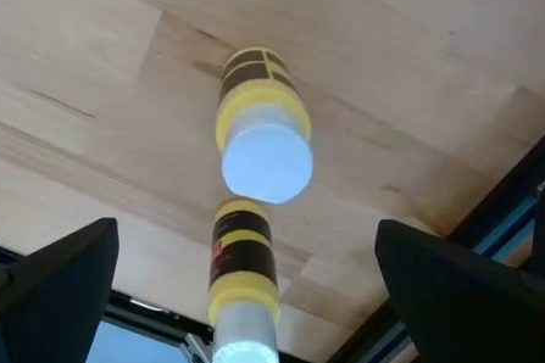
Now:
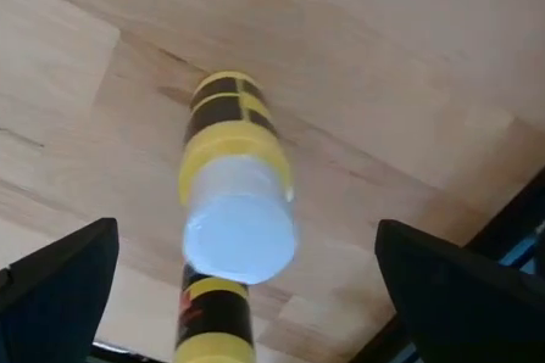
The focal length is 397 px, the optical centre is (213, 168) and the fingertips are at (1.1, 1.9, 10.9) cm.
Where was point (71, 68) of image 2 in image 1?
[118, 47]
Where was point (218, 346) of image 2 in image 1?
[246, 281]
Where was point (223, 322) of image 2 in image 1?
[251, 263]
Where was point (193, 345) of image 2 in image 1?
[223, 281]
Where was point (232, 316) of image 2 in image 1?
[258, 259]
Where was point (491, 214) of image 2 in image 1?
[498, 179]
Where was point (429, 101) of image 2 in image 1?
[437, 73]
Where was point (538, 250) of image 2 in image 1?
[539, 207]
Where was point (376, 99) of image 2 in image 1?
[388, 71]
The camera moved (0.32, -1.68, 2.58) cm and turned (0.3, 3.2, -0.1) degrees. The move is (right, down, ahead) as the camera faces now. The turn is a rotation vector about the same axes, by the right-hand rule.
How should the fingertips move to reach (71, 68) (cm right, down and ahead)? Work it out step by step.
Same point in image 1: (118, 47)
Lens distortion: small
Without the rotation = (118, 47) rotated by (-0.3, -3.2, 0.1) degrees = (95, 47)
Shift in x = 95 − 71 = 24 px
Pixels from centre = 95 − 213 = -118 px
Depth = (focal length × move right − pixels from centre × move ahead) ÷ shift = (397 × 0.32 − (-118) × 2.58) ÷ 24 = (127.04 − (-304.44)) ÷ 24 = 431.48 ÷ 24 = 18.0 cm
Right of the camera = (x − centre x) × depth ÷ focal length = (71 − 213) × 18.0 ÷ 397 = -6.4 cm
Down from the camera = (y − centre y) × depth ÷ focal length = (68 − 168) × 18.0 ÷ 397 = -4.5 cm
From the fingertips = (right, down, depth) − fingertips = (-6.4, -4.5, 18.0) − (1.1, 1.9, 10.9) = (-7.5, -6.4, 7.1) cm
If I closed now, would that point be between the fingertips? no
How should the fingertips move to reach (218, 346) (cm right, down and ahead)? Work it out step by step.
Same point in image 1: (246, 281)
Lens distortion: small
Without the rotation = (246, 281) rotated by (-0.3, -3.2, 0.1) degrees = (224, 283)
Shift in y = 283 − 346 = -63 px
Pixels from centre = 283 − 168 = 115 px
Depth = (focal length × move down − pixels from centre × move ahead) ÷ shift = (397 × (-1.68) − 115 × 2.58) ÷ (-63) = (-666.96 − 296.7) ÷ (-63) = -963.66 ÷ (-63) = 15.3 cm
Right of the camera = (x − centre x) × depth ÷ focal length = (218 − 213) × 15.3 ÷ 397 = 0.2 cm
Down from the camera = (y − centre y) × depth ÷ focal length = (346 − 168) × 15.3 ÷ 397 = 6.9 cm
From the fingertips = (right, down, depth) − fingertips = (0.2, 6.9, 15.3) − (1.1, 1.9, 10.9) = (-0.9, 5.0, 4.4) cm
If I closed now, would that point be between the fingertips? no
